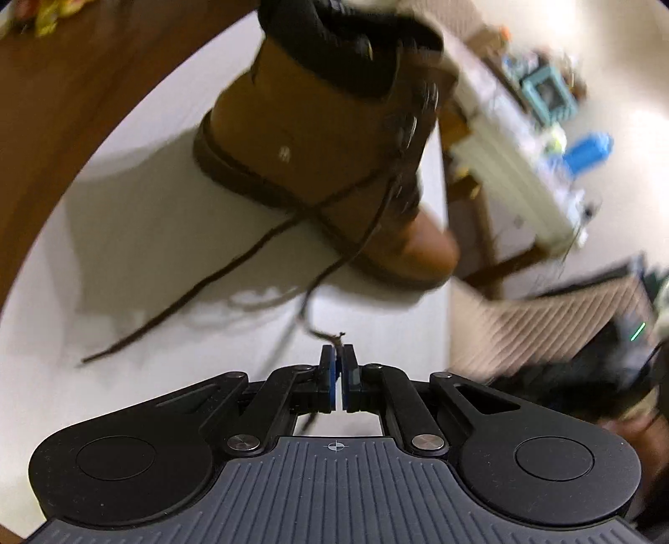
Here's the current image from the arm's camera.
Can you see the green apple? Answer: nope
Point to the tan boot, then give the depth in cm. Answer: (318, 138), 16.9 cm
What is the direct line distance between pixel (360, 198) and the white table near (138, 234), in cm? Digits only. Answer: 15.1
